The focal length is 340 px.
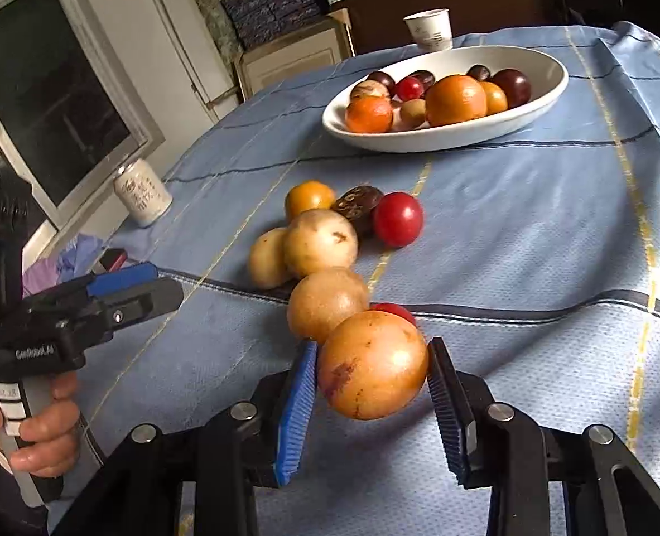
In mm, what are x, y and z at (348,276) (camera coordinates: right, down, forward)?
(10, 4, 173)

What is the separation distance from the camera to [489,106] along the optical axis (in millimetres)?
231

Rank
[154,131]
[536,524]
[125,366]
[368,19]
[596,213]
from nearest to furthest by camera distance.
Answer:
[536,524] < [596,213] < [125,366] < [368,19] < [154,131]

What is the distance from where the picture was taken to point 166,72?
50.23 inches

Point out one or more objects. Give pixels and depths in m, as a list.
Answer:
- yellow fruit (372, 364): 0.105 m

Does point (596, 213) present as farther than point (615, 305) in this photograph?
Yes

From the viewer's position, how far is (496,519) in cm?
4.4

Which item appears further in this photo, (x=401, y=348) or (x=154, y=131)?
(x=154, y=131)

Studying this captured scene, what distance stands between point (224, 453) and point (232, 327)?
0.537ft

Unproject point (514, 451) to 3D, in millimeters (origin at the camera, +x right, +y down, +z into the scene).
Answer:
(38, 40, 58)

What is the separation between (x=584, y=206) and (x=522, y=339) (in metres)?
0.102

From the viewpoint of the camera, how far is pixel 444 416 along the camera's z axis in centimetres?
8.6

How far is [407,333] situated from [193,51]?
1.783 m

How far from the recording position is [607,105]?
0.716 feet

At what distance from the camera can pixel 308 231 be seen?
0.192m

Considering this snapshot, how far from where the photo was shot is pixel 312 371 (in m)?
0.114

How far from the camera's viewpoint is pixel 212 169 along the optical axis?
483mm

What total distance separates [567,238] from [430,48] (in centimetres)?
43.7
